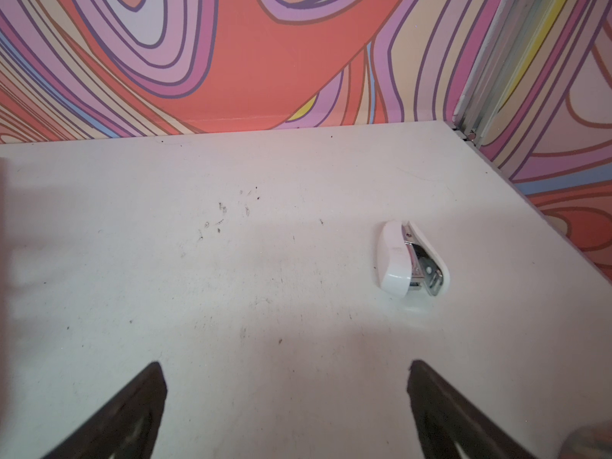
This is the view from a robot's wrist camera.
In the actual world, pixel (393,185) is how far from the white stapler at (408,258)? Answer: Roughly 11.9 cm in a straight line.
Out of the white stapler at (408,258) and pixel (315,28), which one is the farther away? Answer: I think pixel (315,28).
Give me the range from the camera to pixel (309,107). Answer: Its depth is about 38.5 cm.
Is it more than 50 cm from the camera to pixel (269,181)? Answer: no
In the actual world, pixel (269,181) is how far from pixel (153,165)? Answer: Estimated: 15.0 cm.
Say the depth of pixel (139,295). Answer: Estimated at 18.5 cm.
